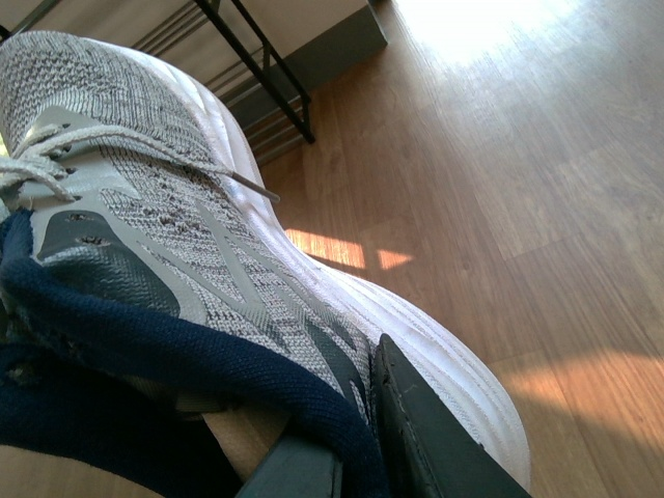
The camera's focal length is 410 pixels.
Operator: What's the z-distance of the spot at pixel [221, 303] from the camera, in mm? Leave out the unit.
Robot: 77
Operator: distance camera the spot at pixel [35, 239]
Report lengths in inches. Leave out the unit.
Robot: 3.1
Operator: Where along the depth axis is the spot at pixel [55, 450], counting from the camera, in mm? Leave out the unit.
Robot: 88
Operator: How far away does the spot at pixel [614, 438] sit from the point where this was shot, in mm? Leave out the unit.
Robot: 463
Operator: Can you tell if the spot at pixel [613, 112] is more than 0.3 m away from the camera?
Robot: Yes
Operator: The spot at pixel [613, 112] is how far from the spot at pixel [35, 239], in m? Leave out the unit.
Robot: 0.763
